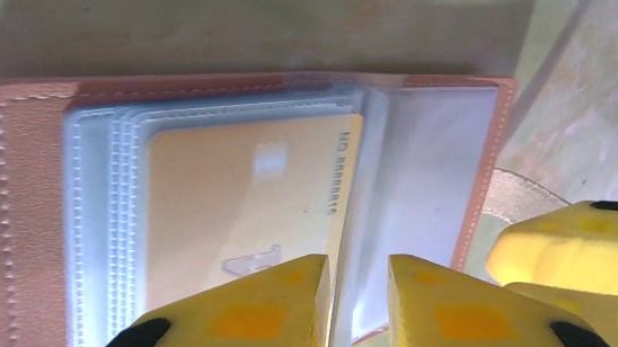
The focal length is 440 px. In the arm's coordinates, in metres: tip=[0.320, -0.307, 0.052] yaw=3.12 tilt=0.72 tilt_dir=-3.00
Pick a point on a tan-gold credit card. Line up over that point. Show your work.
Tan-gold credit card: pixel (246, 197)
Where the gripper would land: (295, 198)
Gap right in the picture ≈ -0.012 m
Gap up in the picture ≈ 0.006 m
Picture right, in the arm's axes = (cos(yaw), sin(yaw)) = (cos(3.12), sin(3.12)) = (-1.000, 0.022)
Picture up, in the arm's axes = (-sin(yaw), cos(yaw)) = (-0.022, -1.000)
Move = gap right × picture right + gap up × picture up = -0.012 × (-1.000, 0.022) + 0.006 × (-0.022, -1.000) = (0.012, -0.006) m
New position = tip + move = (0.320, -0.307) + (0.012, -0.006) = (0.332, -0.313) m
Distance to move = √(0.012² + (-0.006)²) = 0.013 m
Lined up before the move (within 0.02 m)? 0.013 < 0.02, so yes
